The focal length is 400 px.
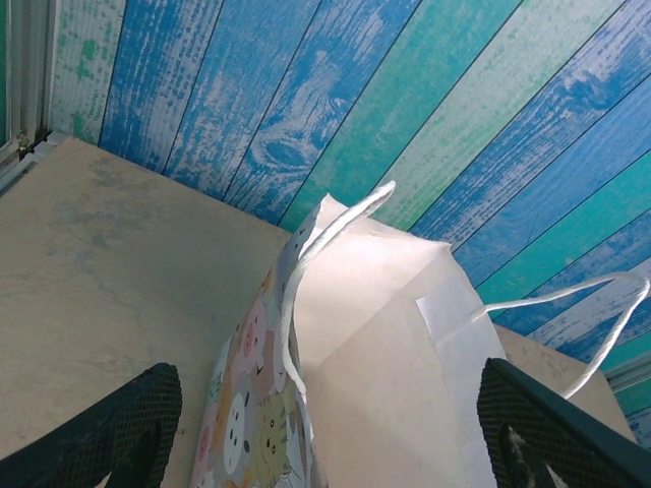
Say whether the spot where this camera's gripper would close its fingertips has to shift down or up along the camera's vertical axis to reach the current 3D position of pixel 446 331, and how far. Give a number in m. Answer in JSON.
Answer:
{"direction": "down", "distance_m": 0.034}

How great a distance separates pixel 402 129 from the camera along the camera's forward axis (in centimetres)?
53.7

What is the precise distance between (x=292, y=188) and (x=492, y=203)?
310 mm

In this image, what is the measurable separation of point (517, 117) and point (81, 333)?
56.9cm

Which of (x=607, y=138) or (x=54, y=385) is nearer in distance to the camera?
(x=54, y=385)

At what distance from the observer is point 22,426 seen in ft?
1.051

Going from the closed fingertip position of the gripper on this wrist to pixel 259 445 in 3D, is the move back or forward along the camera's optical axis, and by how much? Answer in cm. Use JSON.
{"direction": "forward", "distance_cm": 11.8}

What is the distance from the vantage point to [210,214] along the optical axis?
22.57 inches

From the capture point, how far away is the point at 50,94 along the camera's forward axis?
1.679 ft

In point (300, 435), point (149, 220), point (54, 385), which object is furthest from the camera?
point (149, 220)

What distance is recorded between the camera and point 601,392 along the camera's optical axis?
811 millimetres

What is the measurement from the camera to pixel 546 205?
61.0 centimetres

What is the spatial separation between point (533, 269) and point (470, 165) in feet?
0.855

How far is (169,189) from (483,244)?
505mm

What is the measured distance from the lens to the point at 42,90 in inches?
19.66

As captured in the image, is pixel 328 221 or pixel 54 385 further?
pixel 54 385

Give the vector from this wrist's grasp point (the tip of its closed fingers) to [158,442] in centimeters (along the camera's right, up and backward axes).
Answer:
(-3.7, -0.9, 1.1)

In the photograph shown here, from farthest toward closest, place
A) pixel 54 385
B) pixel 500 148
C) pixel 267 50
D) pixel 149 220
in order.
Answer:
pixel 500 148 → pixel 149 220 → pixel 267 50 → pixel 54 385

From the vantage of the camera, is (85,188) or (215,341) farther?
(85,188)

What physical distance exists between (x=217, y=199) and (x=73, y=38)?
260mm

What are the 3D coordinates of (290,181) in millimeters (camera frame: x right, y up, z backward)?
(-55, 94, -597)

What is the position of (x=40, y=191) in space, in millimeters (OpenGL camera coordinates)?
(-336, 62, -459)

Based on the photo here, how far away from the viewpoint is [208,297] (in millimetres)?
485

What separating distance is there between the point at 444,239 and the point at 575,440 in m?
0.624

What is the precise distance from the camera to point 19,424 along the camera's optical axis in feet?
1.049

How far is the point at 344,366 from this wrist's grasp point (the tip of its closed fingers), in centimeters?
31.7

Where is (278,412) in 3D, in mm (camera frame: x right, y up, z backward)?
(-25, -84, -197)
